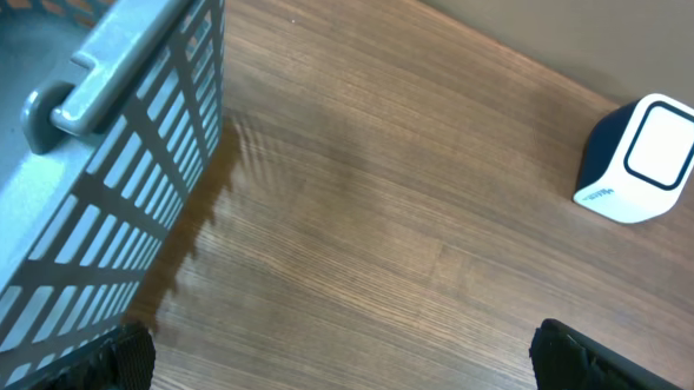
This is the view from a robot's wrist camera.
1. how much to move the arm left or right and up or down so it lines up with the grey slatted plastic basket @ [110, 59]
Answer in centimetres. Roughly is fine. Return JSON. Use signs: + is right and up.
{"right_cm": -7, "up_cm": 6}
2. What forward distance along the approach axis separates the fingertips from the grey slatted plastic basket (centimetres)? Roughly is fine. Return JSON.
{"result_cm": 5}
